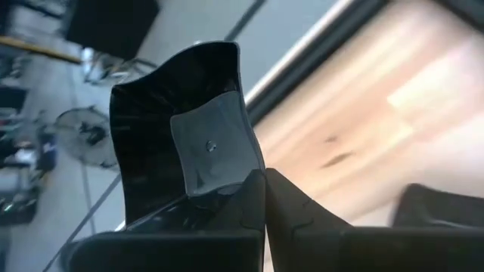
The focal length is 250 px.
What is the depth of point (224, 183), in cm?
13.4
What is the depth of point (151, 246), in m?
0.034
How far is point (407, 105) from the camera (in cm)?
19.1
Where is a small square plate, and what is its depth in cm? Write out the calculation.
Position in the image: (185, 129)
Opposite edges: (180, 158), (253, 134)
Apparent size = sqrt((253 - 180)**2 + (158 - 134)**2) = 77 px
Real size ~ 4.5 cm
Depth = focal length * real size / apparent size = 250 * 4.5 / 77 = 14.6 cm
